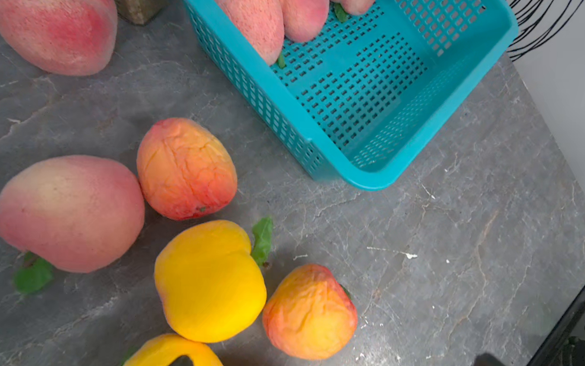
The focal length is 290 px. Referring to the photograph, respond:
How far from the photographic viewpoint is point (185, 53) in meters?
0.320

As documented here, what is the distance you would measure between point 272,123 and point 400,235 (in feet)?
0.609

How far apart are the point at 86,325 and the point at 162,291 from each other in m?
0.078

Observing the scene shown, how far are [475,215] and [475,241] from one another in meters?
0.035

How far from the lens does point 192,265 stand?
19.5 centimetres

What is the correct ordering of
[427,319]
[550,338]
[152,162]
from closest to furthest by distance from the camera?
[152,162]
[427,319]
[550,338]

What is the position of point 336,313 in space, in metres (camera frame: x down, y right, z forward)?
(0.091, 0.034, 0.209)

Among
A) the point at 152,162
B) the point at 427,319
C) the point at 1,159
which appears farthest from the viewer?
the point at 427,319

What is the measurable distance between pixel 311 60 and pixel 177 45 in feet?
0.475

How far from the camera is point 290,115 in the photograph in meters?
0.207

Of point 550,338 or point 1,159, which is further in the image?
point 550,338

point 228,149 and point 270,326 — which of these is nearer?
point 270,326

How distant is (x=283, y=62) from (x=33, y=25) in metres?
0.204

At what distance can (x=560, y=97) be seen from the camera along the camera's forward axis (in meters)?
0.496

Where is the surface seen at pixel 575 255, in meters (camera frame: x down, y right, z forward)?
(0.107, 0.454, 0.401)

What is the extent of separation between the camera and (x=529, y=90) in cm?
53.6

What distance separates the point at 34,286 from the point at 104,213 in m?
0.082

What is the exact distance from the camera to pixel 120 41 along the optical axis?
0.305 meters

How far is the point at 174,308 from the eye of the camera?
19.0 cm

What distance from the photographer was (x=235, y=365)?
0.789 ft

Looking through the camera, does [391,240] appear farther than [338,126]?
No

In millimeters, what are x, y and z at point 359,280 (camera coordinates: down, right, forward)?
(96, 71, 293)

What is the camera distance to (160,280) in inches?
7.89
